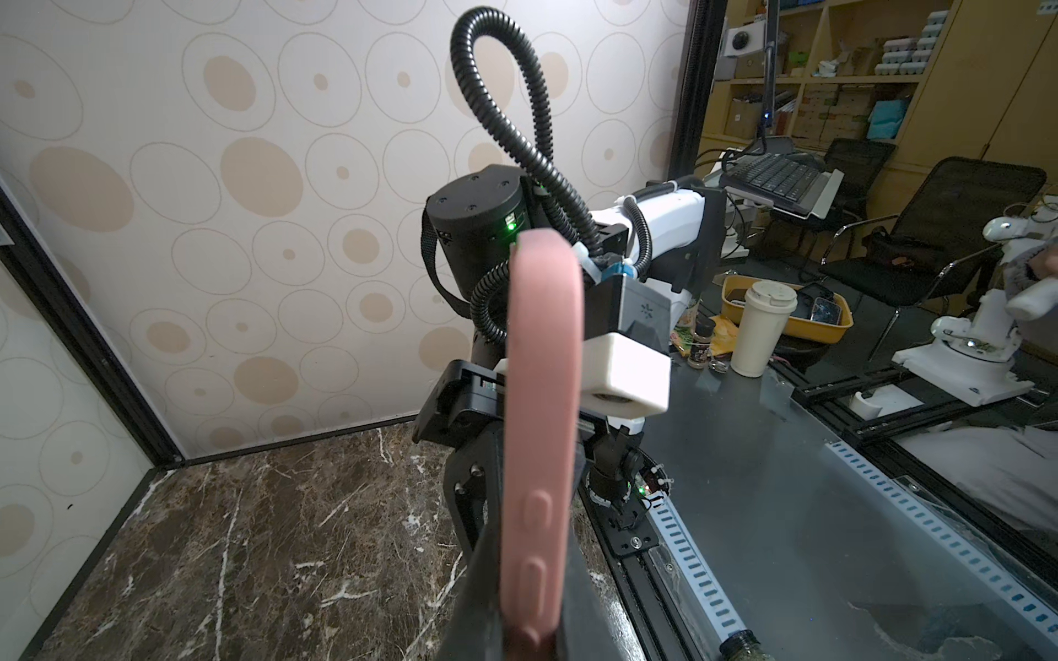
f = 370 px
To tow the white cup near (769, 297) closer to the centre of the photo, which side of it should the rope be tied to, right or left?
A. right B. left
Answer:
B
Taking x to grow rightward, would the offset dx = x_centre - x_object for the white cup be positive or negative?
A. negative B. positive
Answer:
A
